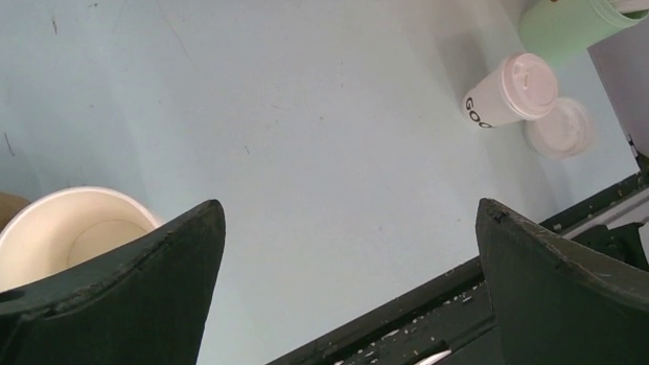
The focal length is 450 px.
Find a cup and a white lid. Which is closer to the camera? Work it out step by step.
Cup: at (513, 96), depth ≈ 55.7 cm
White lid: at (559, 133), depth ≈ 68.4 cm
Comparison: 55.7 < 68.4
Closer: cup
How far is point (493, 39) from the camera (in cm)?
72.2
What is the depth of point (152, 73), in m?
0.523
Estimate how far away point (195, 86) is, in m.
0.538
